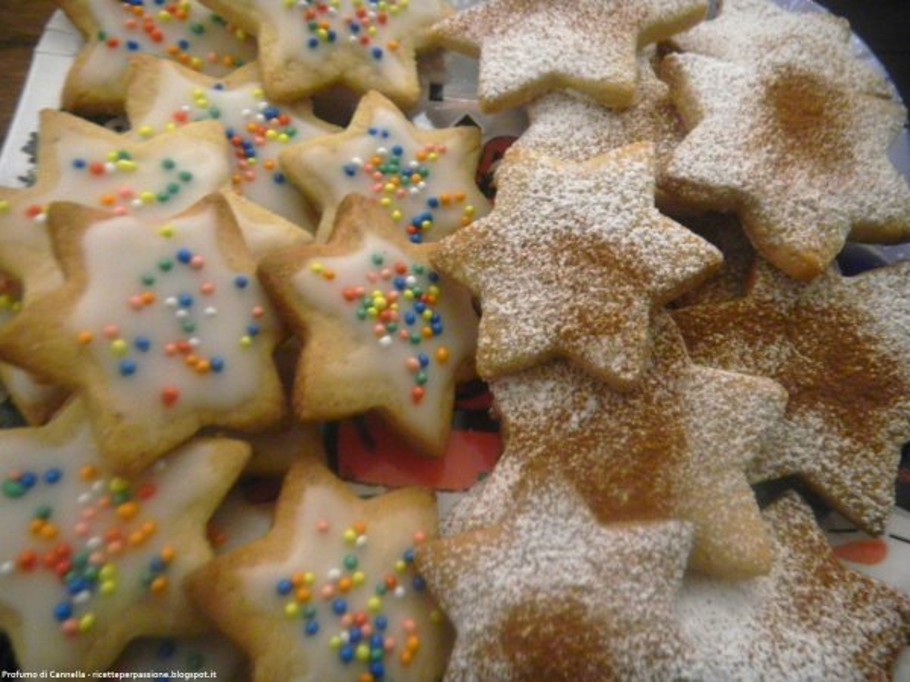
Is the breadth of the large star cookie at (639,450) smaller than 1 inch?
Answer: No.
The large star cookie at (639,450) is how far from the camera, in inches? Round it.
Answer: 10 inches.
